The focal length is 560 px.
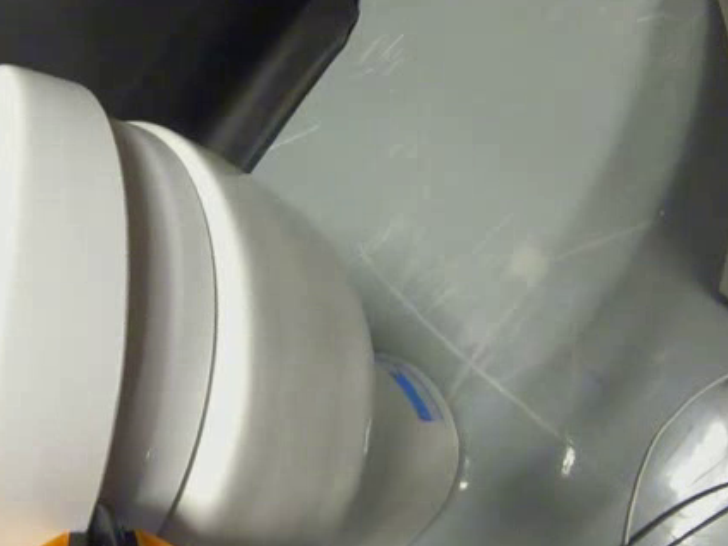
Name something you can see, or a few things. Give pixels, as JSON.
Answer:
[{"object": "smooth white plastic toilet lid", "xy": [2, 313]}, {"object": "rounded white ceramic toilet bowl", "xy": [268, 364]}]

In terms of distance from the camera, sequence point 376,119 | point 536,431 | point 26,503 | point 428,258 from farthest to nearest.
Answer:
point 376,119 > point 428,258 > point 536,431 > point 26,503

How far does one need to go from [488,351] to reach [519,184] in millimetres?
199

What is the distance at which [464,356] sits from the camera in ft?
1.87

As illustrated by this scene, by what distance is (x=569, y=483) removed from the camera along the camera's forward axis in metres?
0.46

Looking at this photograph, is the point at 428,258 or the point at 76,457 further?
the point at 428,258

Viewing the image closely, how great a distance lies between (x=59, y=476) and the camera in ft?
0.37

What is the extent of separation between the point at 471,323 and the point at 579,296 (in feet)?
0.40

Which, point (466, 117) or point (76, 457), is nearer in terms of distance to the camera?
point (76, 457)

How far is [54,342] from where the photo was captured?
11.9 cm

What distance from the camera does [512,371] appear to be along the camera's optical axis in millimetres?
540

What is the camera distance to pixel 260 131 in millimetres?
789

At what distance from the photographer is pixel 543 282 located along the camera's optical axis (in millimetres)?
553

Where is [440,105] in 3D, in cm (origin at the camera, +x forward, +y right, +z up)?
(67.4, 11.1, 23.0)

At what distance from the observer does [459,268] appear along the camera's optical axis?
23.74 inches

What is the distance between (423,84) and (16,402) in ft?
2.25

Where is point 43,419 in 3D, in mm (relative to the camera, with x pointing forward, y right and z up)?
(113, -74, -41)

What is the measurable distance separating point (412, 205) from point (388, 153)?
3.51 inches
